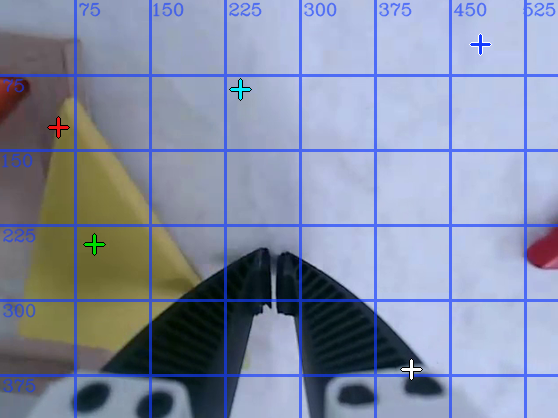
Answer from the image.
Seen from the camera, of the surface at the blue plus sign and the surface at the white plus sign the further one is the surface at the blue plus sign.
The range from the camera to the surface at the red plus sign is 11.2 cm.
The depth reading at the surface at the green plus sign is 13.1 cm.
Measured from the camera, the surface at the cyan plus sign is 11.1 cm away.
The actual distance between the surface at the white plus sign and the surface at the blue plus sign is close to 8.2 cm.
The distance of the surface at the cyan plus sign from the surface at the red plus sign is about 5.1 cm.
